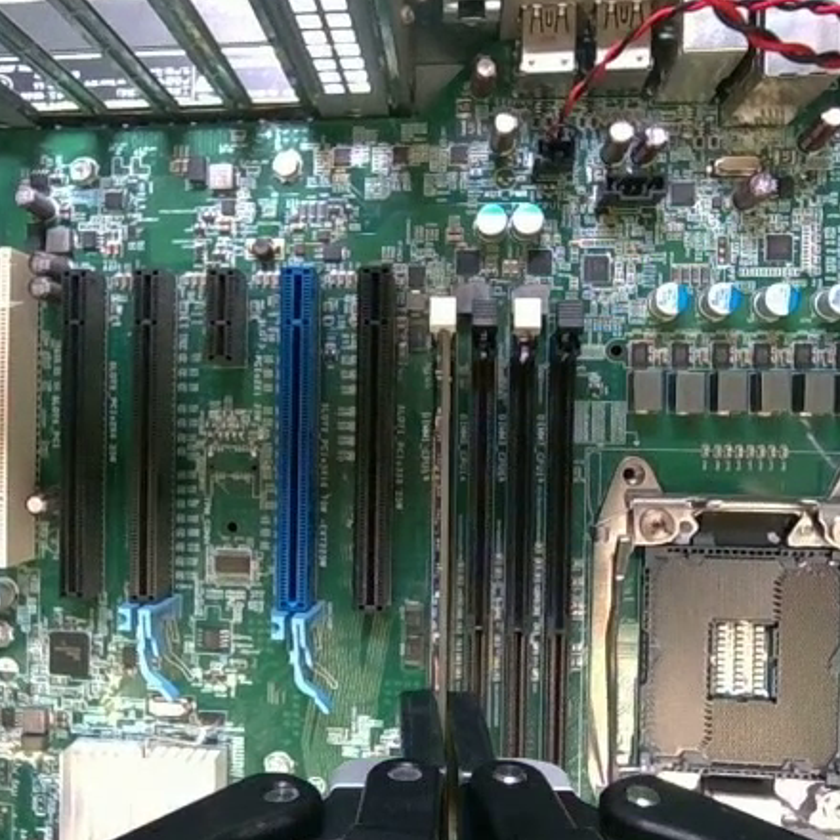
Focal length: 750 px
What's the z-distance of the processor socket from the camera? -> Around 19.3 centimetres.
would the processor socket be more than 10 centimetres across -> No.
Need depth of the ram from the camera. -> Around 19.8 centimetres.
